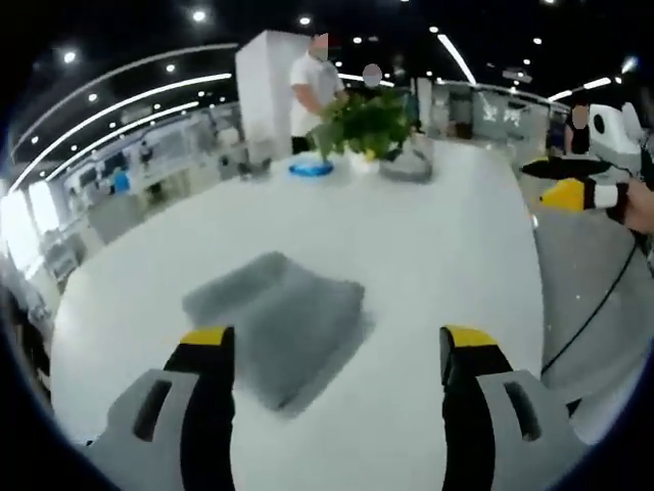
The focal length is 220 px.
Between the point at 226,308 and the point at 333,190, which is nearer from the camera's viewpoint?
the point at 226,308

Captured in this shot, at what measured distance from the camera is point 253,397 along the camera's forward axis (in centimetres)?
17.6

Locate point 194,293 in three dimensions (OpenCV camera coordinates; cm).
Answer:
(-19.7, 7.3, 25.3)

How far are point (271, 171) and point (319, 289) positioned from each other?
857 millimetres

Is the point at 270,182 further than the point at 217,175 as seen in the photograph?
No

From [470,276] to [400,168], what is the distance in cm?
46.3

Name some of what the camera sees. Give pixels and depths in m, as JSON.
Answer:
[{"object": "grey folded towel", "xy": [278, 322], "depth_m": 0.229}, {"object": "white table", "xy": [439, 244], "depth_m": 0.373}]

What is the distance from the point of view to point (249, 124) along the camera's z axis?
2.840 meters

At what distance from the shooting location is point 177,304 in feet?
0.966

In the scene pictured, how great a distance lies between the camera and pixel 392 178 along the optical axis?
27.13 inches

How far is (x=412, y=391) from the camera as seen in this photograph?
0.563 ft

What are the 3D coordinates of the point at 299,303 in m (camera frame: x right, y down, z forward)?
(-0.043, 0.075, 0.252)

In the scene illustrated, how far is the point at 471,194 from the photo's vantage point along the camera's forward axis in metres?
0.557

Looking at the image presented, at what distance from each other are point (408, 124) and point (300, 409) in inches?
30.48

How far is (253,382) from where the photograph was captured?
6.74 inches

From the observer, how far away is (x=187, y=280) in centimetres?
34.7

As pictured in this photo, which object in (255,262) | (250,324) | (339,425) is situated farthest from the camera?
(255,262)

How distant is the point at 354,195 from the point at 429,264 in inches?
13.16
